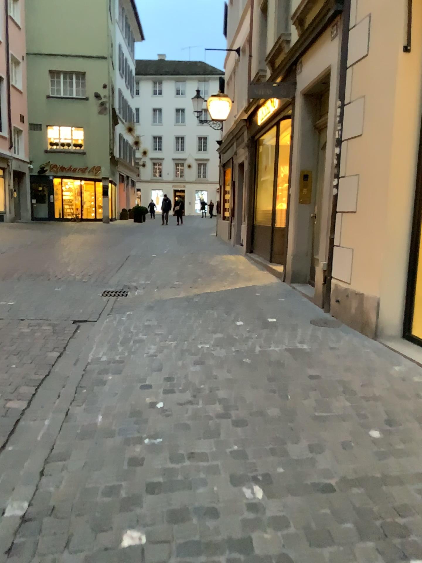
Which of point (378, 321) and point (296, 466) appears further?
point (378, 321)

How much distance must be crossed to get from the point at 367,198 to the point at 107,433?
3239 millimetres

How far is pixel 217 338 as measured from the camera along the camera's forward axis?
4359mm

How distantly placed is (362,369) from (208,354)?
4.05ft

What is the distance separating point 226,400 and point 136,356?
1.11 metres

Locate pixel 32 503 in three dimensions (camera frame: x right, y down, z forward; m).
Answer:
(-0.75, 0.96, 1.96)

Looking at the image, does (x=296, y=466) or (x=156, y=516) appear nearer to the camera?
(x=156, y=516)

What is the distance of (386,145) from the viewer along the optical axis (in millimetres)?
4035

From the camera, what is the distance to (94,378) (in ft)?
11.0

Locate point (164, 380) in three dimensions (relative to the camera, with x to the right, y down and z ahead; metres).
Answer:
(-0.32, 0.75, 3.33)

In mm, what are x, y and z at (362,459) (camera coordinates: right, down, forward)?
(756, 913, 2303)

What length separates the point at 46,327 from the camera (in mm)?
4539

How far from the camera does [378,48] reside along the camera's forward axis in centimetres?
428

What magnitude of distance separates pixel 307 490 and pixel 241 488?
0.95 feet

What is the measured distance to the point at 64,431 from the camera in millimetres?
2574

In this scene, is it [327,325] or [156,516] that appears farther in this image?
[327,325]

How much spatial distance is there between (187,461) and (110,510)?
1.58 feet

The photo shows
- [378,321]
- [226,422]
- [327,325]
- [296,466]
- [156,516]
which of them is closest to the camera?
[156,516]

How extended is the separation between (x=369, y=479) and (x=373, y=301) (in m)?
2.45

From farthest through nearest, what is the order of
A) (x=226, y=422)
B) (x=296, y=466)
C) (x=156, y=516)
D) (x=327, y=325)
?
(x=327, y=325)
(x=226, y=422)
(x=296, y=466)
(x=156, y=516)

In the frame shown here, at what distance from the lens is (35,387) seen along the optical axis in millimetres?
3166

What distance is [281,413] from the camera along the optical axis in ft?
9.21

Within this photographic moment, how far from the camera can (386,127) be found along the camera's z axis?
4.03 metres
